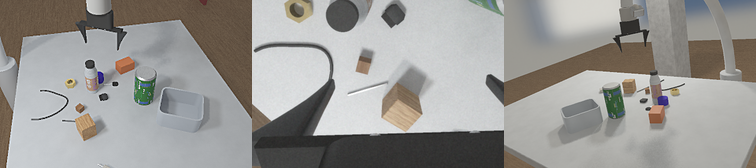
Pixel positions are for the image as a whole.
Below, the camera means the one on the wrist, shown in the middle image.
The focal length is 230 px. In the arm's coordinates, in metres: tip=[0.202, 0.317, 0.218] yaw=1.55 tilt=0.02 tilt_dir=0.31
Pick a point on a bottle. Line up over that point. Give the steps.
Bottle: pixel (349, 8)
Spot straight below the gripper: (398, 15)
Gap right in the image ≈ -0.050 m
Gap up in the image ≈ 0.030 m
Image right, in the arm's axes = (cos(yaw), sin(yaw)) = (cos(1.55), sin(1.55)) = (0.021, 1.000)
Image up, in the arm's axes = (-sin(yaw), cos(yaw)) = (-1.000, 0.021)
Move = gap right × image right + gap up × image up = -0.050 × (0.021, 1.000) + 0.030 × (-1.000, 0.021) = (-0.031, -0.049) m
Goal = tip + move = (0.202, 0.317) + (-0.031, -0.049) = (0.171, 0.268) m
Distance to move = √((-0.031)² + (-0.049)²) = 0.058 m
Lined up to begin with (within 0.02 m)? 0.058 ≥ 0.02, so no
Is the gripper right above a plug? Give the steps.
Plug: pixel (393, 15)
Spot straight below the gripper: (398, 15)
Gap right in the image ≈ -0.007 m
Gap up in the image ≈ 0.001 m
Image right, in the arm's axes = (cos(yaw), sin(yaw)) = (cos(1.55), sin(1.55)) = (0.021, 1.000)
Image up, in the arm's axes = (-sin(yaw), cos(yaw)) = (-1.000, 0.021)
Move = gap right × image right + gap up × image up = -0.007 × (0.021, 1.000) + 0.001 × (-1.000, 0.021) = (-0.001, -0.007) m
Goal = tip + move = (0.202, 0.317) + (-0.001, -0.007) = (0.201, 0.310) m
Distance to move = √((-0.001)² + (-0.007)²) = 0.007 m
Lined up (within 0.02 m)? 0.007 < 0.02, so yes
